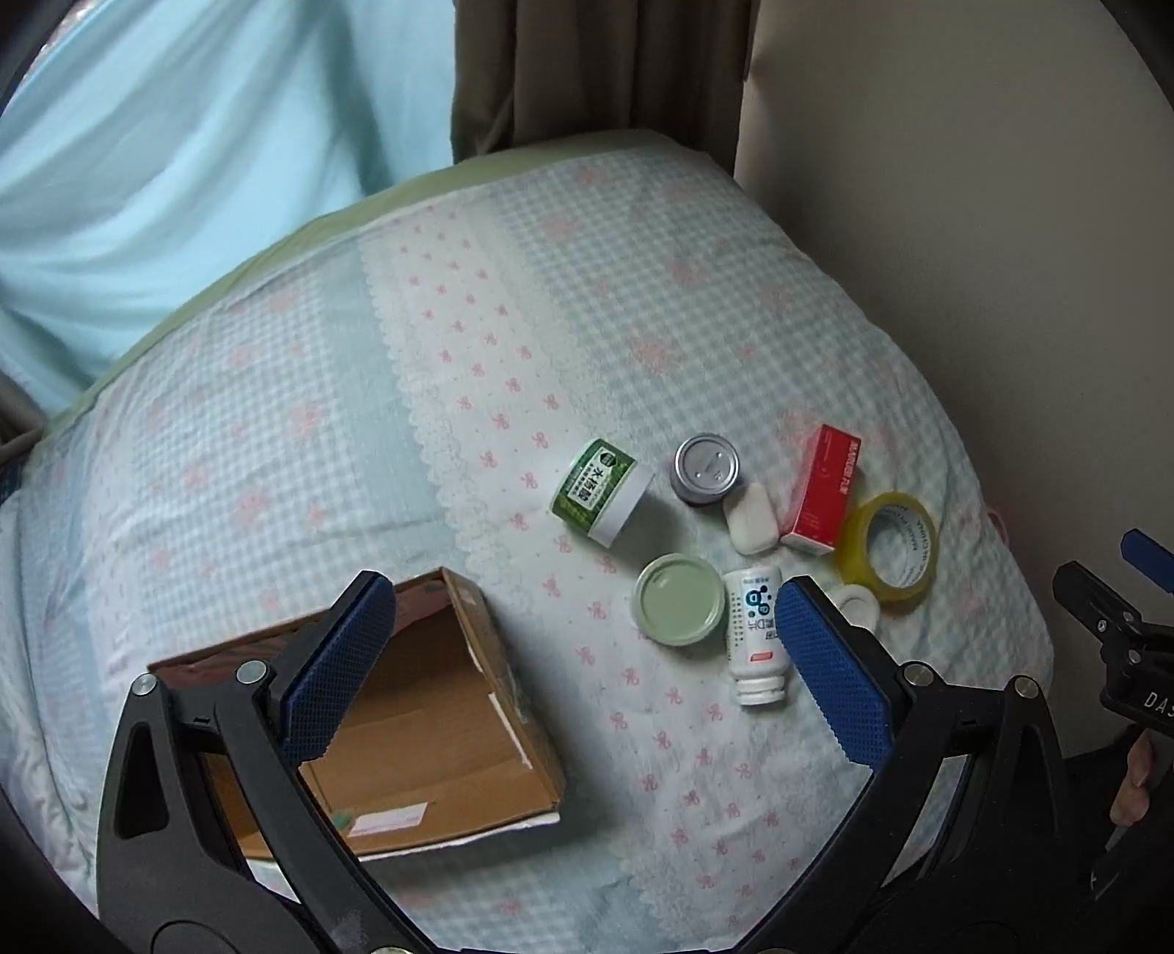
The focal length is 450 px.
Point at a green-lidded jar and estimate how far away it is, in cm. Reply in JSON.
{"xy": [605, 485], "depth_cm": 31.4}
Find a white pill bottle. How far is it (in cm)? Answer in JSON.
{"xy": [756, 654], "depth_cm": 28.7}
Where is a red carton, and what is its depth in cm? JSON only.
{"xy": [813, 521], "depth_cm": 32.8}
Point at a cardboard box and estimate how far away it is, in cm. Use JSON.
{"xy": [438, 756], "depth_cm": 28.5}
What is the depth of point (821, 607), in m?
0.093
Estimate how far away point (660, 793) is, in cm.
27.5
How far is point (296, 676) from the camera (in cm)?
6.6
